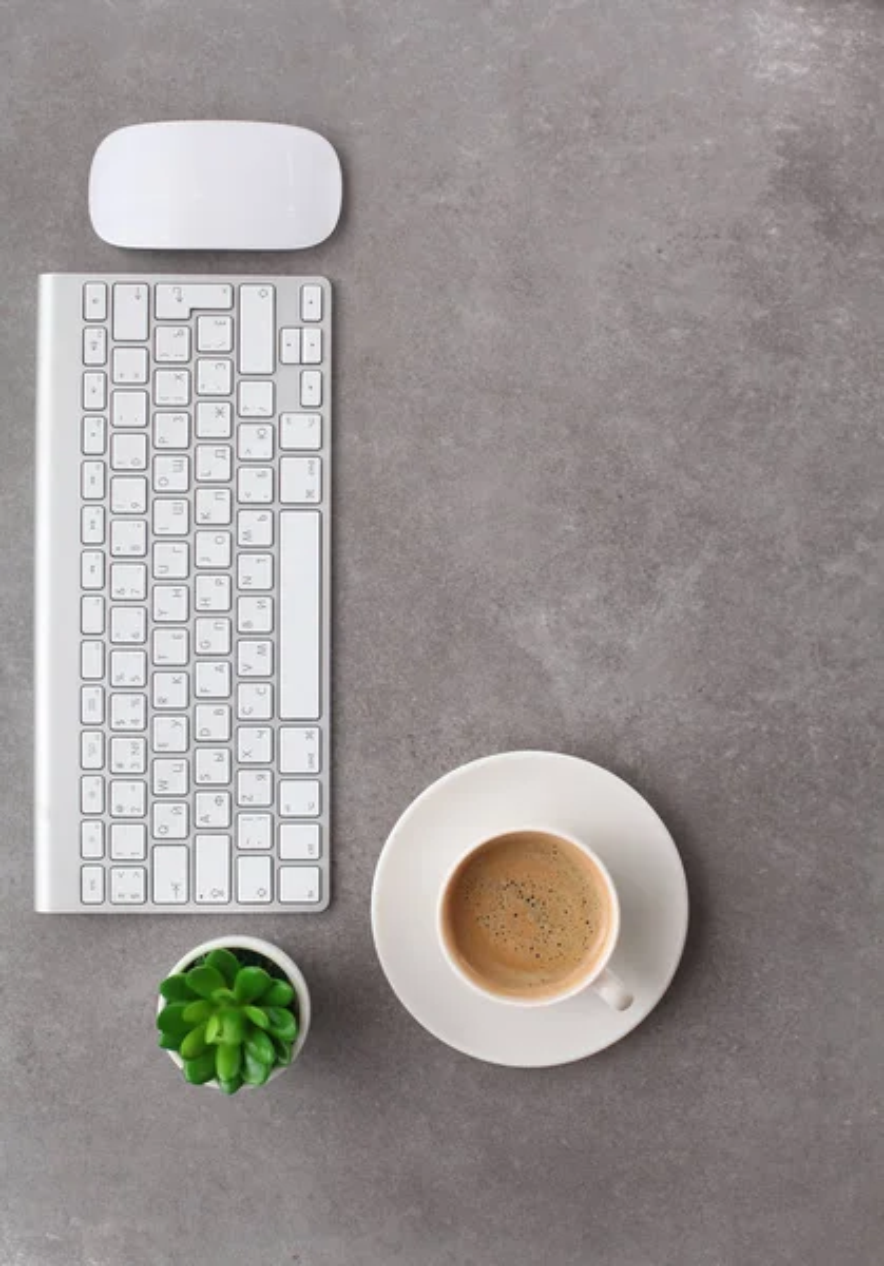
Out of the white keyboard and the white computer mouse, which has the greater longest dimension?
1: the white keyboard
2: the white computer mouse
1: the white keyboard

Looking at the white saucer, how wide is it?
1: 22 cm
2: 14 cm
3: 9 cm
2: 14 cm

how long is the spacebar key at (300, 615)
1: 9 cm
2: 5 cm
1: 9 cm

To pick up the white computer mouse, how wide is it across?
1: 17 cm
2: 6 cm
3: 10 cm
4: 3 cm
2: 6 cm

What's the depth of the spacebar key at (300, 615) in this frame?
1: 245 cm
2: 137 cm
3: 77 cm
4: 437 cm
3: 77 cm

